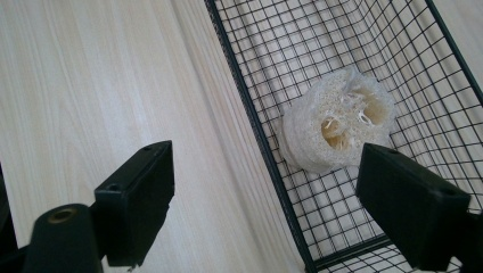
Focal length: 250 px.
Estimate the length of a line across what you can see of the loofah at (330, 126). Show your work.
Actual size ≈ 9.3 cm
Edges: (285, 158), (384, 90)
Apparent size = sqrt((384 - 285)^2 + (158 - 90)^2) = 120 px
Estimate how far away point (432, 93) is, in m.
0.240
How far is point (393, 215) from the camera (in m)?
0.076
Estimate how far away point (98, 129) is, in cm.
24.4
